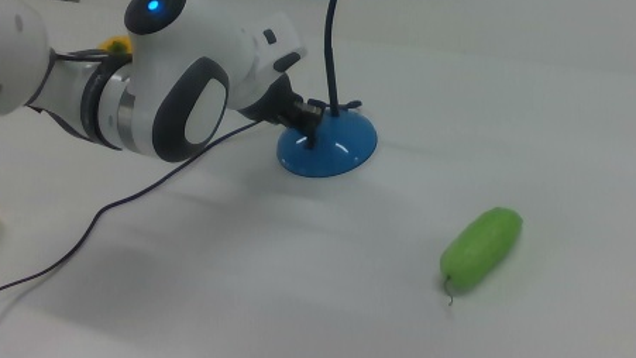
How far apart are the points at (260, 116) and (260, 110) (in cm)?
1.5
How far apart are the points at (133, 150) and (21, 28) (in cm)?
24.2
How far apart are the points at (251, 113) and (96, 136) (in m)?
0.187
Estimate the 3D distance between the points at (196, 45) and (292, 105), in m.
0.202
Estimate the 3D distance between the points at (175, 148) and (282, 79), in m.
0.195
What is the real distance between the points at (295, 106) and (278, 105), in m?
0.033
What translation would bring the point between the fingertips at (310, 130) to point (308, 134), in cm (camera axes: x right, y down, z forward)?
-0.3, 0.5, -1.9
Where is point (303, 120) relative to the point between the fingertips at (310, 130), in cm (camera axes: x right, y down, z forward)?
-0.6, -1.6, -5.3
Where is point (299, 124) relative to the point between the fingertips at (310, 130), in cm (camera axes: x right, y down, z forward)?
-1.1, -1.1, -5.7
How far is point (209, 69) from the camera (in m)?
0.874
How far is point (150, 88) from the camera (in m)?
0.848
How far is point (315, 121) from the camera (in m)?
1.055
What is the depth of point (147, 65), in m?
0.848
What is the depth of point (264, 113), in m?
1.015
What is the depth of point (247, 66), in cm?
94.0
